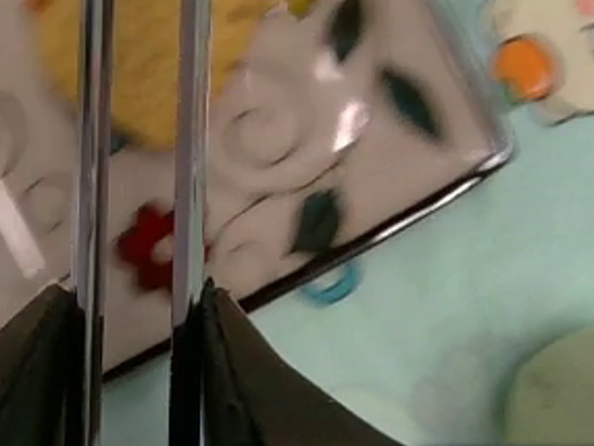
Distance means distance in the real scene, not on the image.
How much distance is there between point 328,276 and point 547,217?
0.278ft

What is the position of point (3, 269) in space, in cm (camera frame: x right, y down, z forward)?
(-11.5, 1.8, 30.8)

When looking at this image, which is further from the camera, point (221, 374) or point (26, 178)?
point (26, 178)

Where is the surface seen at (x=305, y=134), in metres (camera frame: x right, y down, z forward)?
(0.002, -0.033, 0.310)

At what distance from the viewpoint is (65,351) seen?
128 millimetres

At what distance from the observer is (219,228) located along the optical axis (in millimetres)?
309

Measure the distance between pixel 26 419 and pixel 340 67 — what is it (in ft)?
0.769

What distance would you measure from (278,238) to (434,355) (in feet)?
0.251

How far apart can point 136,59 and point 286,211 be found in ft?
0.259

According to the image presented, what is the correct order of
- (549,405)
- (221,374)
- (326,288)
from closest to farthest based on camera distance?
1. (221,374)
2. (549,405)
3. (326,288)

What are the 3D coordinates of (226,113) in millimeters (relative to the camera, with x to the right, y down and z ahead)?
(-27, -42, 310)

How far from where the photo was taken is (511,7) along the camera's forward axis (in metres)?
0.321

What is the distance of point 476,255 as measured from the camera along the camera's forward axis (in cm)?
32.4

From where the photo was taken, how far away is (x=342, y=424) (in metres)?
0.087

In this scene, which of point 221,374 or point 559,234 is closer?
point 221,374

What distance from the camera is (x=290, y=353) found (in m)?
0.324

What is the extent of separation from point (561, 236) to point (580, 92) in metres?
0.054

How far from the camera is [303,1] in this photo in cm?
30.8

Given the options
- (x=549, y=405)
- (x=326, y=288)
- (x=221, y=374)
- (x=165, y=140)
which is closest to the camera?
(x=221, y=374)

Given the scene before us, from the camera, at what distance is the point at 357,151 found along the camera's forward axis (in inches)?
12.17

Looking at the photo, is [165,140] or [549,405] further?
[165,140]

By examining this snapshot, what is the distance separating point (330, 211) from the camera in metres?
0.308

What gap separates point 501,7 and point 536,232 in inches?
3.38
